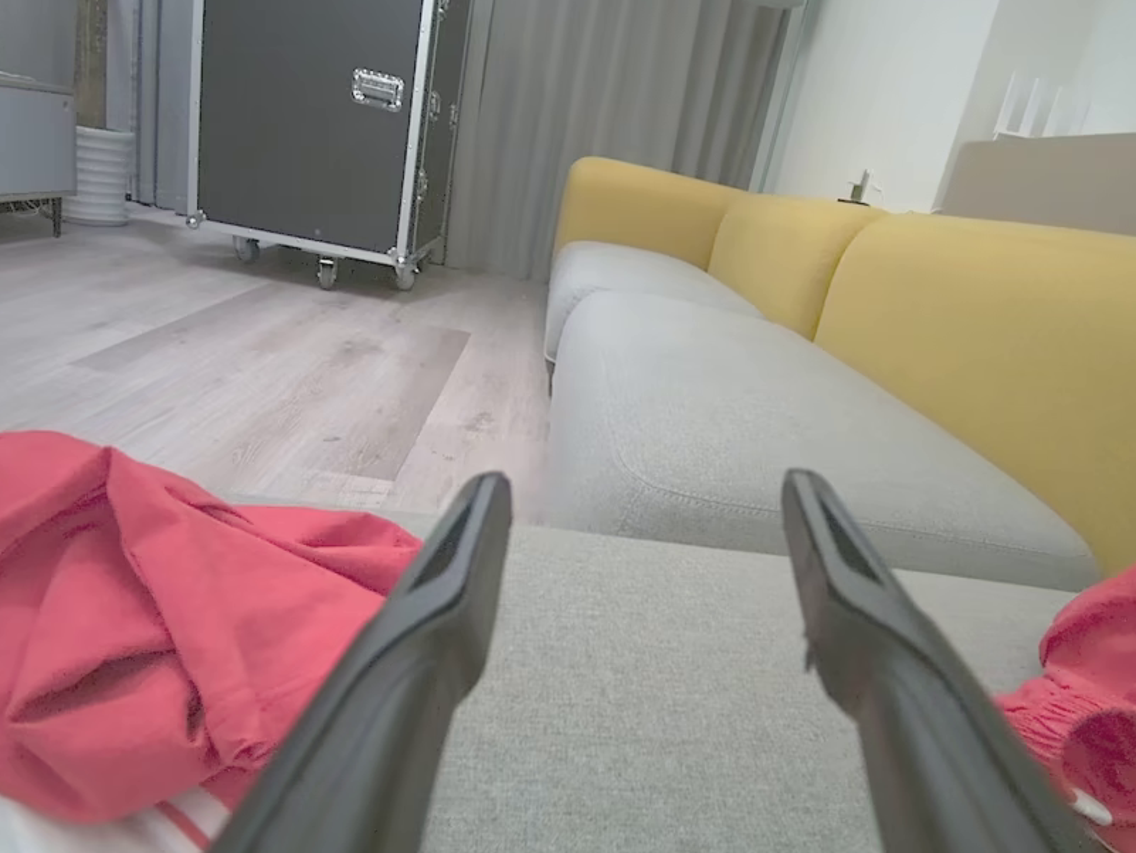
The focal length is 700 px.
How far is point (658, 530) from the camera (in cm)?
64.0
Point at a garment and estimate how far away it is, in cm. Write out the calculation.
Pixel: (102, 622)
Opposite edges: (25, 804), (117, 451)
Apparent size = √((117 - 25)² + (804 - 451)²) = 365 px
Real size ≈ 10.2 cm
Distance = focal length × real size / apparent size = 700 × 10.2 / 365 = 19.6 cm
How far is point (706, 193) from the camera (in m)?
2.716
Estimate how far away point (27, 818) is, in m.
0.168
